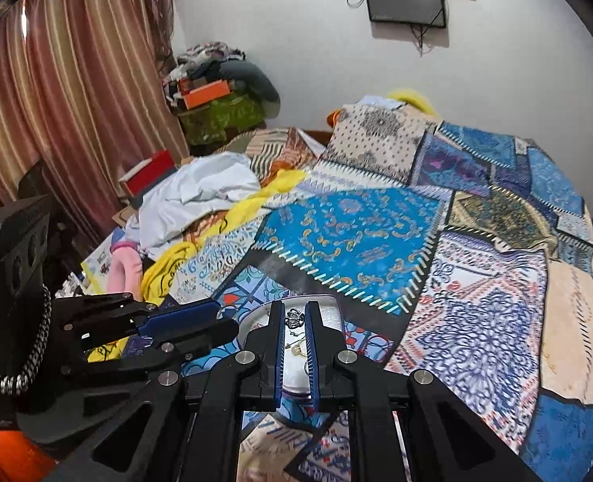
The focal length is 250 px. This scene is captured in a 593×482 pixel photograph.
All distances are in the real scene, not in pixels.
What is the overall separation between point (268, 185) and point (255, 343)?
0.529 metres

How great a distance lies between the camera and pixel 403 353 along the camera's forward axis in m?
0.190

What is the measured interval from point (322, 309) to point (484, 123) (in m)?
1.434

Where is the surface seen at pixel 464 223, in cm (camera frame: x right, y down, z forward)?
(27.2, -3.1, 33.1)

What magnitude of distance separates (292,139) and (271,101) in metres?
0.834

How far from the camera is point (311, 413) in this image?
166 mm

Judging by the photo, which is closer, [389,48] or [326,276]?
[326,276]

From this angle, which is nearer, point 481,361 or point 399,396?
point 399,396

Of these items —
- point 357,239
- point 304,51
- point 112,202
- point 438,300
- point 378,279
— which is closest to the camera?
point 438,300

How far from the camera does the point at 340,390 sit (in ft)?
0.218

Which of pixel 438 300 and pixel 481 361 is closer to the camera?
pixel 481 361

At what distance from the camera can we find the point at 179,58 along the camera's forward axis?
1270mm

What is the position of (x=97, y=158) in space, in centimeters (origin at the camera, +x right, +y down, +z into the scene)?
(-130.6, -56.2, 116.4)

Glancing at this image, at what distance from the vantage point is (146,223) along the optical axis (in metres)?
0.686

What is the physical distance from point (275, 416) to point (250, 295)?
0.140 m

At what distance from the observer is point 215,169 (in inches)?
34.47

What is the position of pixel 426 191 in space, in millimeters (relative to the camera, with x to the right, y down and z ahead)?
(239, -93, 404)

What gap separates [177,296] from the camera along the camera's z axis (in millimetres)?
348

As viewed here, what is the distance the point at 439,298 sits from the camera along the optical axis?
0.759 feet

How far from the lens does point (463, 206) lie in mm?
352

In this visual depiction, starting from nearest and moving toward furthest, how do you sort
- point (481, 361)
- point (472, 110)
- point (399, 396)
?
point (399, 396) → point (481, 361) → point (472, 110)

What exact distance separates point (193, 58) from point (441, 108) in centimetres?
157.0

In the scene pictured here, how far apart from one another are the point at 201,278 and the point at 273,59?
5.249 ft
